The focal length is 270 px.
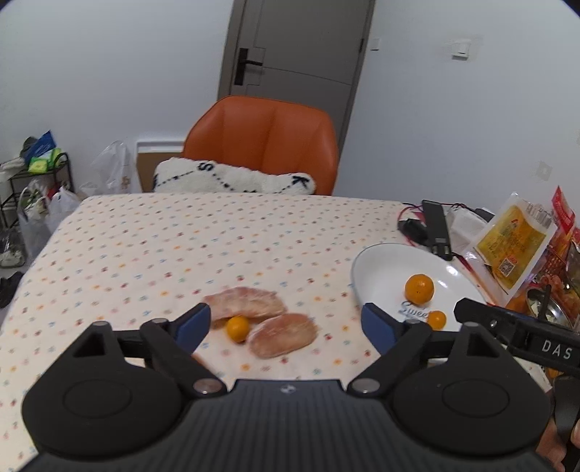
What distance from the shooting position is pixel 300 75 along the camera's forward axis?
145.2 centimetres

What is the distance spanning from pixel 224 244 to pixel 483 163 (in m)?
0.99

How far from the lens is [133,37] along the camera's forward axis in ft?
3.35

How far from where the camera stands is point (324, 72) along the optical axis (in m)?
1.47

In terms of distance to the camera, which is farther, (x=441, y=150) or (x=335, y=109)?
(x=335, y=109)

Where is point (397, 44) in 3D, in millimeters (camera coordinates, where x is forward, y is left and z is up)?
(1129, -616, 1117)

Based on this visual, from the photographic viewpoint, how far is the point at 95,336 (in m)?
0.07

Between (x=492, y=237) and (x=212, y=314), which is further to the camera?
(x=492, y=237)

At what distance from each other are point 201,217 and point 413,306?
0.34m

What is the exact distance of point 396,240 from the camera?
1.535 ft

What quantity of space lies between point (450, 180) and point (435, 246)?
73.0cm

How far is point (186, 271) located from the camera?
1.028 feet

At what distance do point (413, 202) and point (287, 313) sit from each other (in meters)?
1.15

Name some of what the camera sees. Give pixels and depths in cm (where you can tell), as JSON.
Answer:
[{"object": "smaller orange", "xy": [436, 320]}, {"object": "white plate", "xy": [377, 269], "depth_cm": 35.0}, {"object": "table", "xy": [145, 247], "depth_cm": 33.4}, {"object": "larger orange", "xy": [419, 289], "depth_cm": 30.4}, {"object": "small orange", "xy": [237, 329], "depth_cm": 23.9}]

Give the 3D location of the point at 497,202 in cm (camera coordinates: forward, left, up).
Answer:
(76.4, -76.5, 15.0)

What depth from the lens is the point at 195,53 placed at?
121.1 centimetres

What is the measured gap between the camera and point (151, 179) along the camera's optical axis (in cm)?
148.5
